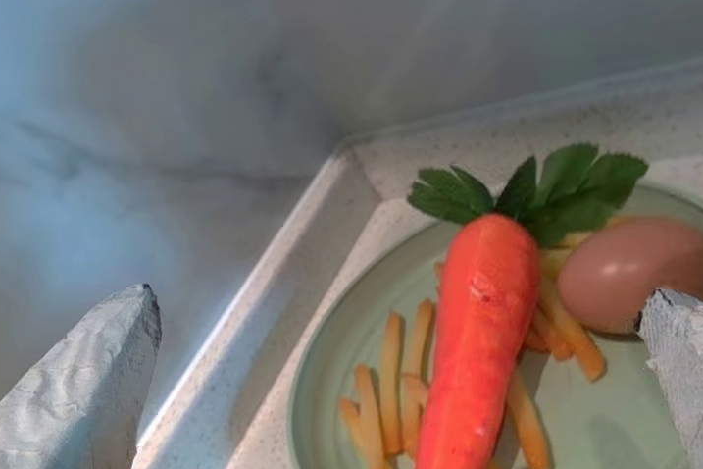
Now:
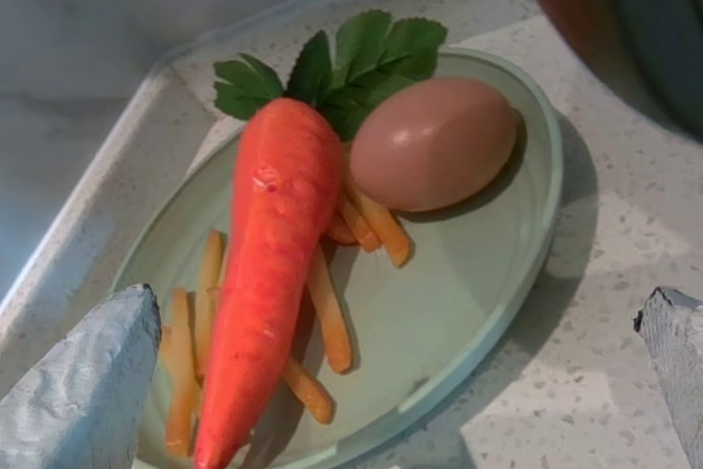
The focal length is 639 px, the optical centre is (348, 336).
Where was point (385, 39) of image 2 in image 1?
[589, 169]
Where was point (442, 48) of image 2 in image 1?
[641, 181]
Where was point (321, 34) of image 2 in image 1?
[531, 159]
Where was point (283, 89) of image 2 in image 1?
[492, 204]
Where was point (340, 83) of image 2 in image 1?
[541, 202]
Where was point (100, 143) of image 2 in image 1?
[286, 216]
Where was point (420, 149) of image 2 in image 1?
[633, 284]
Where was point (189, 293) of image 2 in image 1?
[371, 371]
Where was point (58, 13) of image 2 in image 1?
[268, 101]
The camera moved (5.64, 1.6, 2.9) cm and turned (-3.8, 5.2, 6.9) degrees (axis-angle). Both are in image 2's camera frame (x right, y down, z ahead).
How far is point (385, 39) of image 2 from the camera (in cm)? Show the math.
In image 1: (589, 169)
Lens distortion: small
With the camera's turn undone = (589, 169) rotated by (3.8, -5.2, -6.9) degrees = (505, 104)
Shift in x = 505 - 385 = 120 px
Pixels from centre = 505 - 348 = 157 px
Depth = (focal length * move right - pixels from centre * move ahead) / shift = (639 * 5.64 - 157 * 2.9) / 120 = (3603.96 - 455.3) / 120 = 3148.66 / 120 = 26.2 cm
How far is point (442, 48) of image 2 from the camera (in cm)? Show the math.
In image 1: (641, 181)
Lens distortion: small
With the camera's turn undone = (641, 181) rotated by (3.8, -5.2, -6.9) degrees = (556, 111)
Shift in x = 556 - 442 = 114 px
Pixels from centre = 556 - 348 = 208 px
Depth = (focal length * move right - pixels from centre * move ahead) / shift = (639 * 5.64 - 208 * 2.9) / 114 = (3603.96 - 603.2) / 114 = 3000.76 / 114 = 26.3 cm
